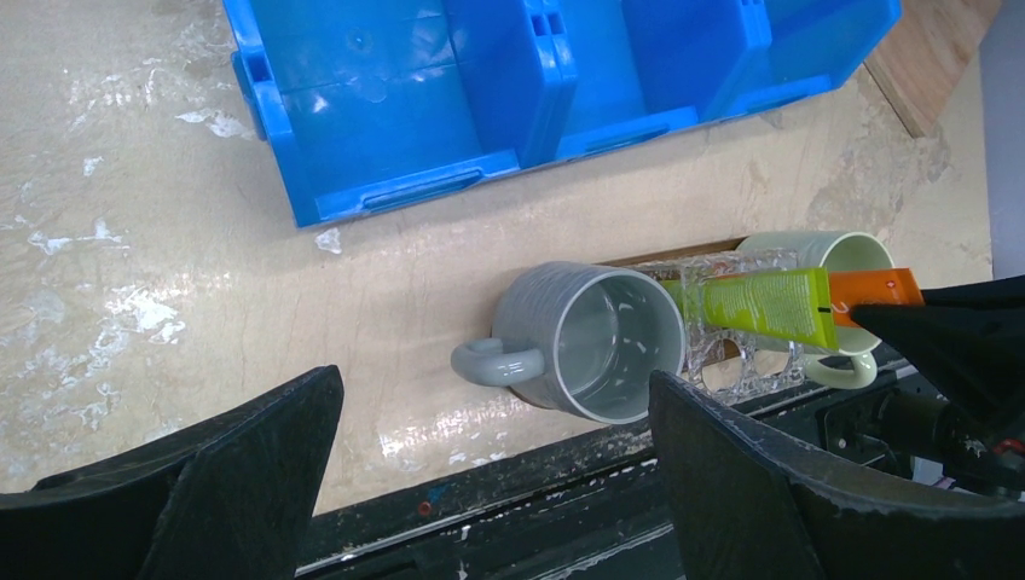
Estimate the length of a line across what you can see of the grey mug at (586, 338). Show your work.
True span ≈ 12.2 cm
Edges: (496, 315), (682, 363)
Span in the image = sqrt((682 - 496)^2 + (363 - 315)^2) = 192 px
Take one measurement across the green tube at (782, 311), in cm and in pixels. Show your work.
True span ≈ 7.5 cm
Edges: (704, 318), (830, 307)
Span in the image = sqrt((830 - 704)^2 + (318 - 307)^2) = 126 px
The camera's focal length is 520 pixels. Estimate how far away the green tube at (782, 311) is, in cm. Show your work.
Distance = focal length * true span / span in the image = 520 * 7.5 / 126 = 31.0 cm
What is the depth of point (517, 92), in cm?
30.5
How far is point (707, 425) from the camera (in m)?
0.100
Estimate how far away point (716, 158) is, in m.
0.469
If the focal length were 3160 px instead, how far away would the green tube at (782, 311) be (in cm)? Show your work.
Distance = focal length * true span / span in the image = 3160 * 7.5 / 126 = 188.1 cm
